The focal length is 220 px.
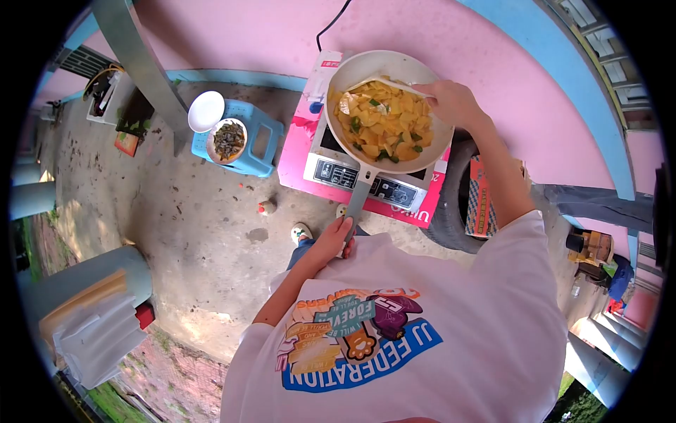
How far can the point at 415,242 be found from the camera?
1463 millimetres

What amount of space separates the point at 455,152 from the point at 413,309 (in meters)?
0.90

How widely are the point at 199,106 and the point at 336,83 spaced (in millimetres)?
732

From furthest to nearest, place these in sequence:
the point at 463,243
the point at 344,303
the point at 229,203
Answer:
the point at 229,203 > the point at 463,243 > the point at 344,303

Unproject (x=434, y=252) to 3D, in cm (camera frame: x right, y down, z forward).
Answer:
(68.9, 25.5, 147.9)

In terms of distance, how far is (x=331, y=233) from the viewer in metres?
0.45

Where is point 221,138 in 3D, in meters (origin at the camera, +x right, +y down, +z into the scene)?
(-0.511, -0.340, 0.790)

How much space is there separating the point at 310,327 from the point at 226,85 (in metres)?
1.68

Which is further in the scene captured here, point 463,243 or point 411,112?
point 463,243

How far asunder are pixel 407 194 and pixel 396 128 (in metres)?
0.19

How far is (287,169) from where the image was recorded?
0.66 meters

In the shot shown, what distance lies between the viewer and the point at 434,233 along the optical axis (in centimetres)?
122.6

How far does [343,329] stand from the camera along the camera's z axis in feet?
0.83

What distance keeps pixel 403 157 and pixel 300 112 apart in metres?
0.35

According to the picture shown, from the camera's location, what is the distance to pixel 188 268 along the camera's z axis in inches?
57.09

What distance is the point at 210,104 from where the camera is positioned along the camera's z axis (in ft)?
2.46

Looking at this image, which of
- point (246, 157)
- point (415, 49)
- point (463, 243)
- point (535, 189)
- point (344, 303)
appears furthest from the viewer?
point (535, 189)

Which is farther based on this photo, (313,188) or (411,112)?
(313,188)

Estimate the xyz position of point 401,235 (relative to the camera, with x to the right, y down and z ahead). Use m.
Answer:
(0.412, 0.119, 1.430)

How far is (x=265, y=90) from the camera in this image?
1.31m

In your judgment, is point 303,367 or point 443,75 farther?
point 443,75

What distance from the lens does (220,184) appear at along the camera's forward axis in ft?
4.39

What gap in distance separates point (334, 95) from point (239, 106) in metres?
0.57
